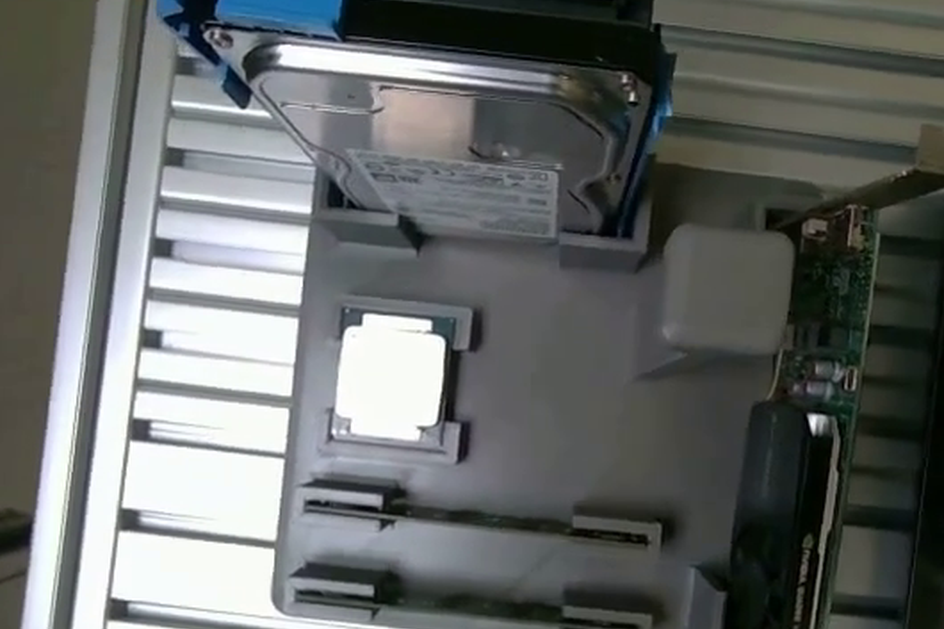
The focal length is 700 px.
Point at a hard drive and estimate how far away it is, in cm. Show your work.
Position in the image: (465, 107)
Endpoints: (224, 86), (661, 121)
Size in the image = √((661 − 224)² + (121 − 86)²) = 438 px
Actual size ≈ 10.9 cm
Depth = focal length × actual size ÷ size in the image = 700 × 10.9 ÷ 438 = 17.4 cm
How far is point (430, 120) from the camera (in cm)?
17.7
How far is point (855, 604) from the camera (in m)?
0.306
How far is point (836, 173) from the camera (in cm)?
30.8
